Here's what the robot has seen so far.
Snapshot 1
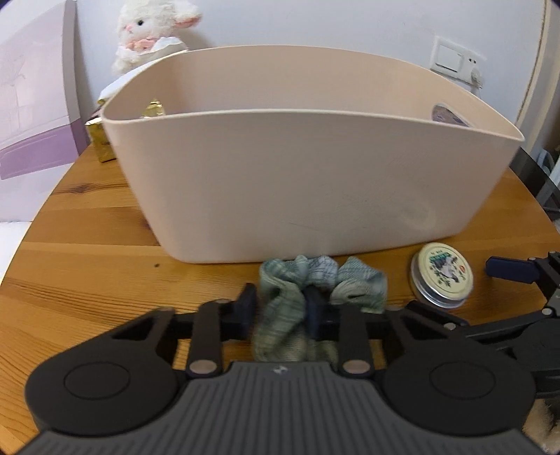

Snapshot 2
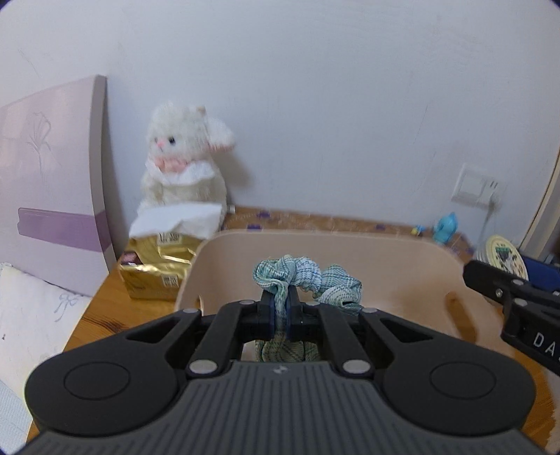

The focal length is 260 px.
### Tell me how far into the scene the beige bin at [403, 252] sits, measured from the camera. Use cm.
Its depth is about 30.7 centimetres.

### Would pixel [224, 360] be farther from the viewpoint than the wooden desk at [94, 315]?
no

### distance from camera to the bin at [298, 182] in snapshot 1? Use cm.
Around 12.3 centimetres.

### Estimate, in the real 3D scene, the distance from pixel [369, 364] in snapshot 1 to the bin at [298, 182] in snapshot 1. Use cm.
Roughly 8.7 centimetres in a straight line.

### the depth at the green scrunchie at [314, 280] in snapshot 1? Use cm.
15.0 centimetres, roughly.

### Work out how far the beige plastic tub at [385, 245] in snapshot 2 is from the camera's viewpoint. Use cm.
30.0 centimetres from the camera.

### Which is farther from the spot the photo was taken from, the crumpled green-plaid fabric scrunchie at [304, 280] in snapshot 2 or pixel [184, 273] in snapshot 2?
I think pixel [184, 273] in snapshot 2.

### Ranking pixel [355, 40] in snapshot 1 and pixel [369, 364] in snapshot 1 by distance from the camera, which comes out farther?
Pixel [355, 40] in snapshot 1 is the farther one.

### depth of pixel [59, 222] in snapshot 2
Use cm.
46.5 centimetres or so.

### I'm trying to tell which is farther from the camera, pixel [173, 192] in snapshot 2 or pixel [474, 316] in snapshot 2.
My answer is pixel [173, 192] in snapshot 2.

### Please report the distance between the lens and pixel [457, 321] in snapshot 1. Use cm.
Roughly 11.4 centimetres from the viewpoint.

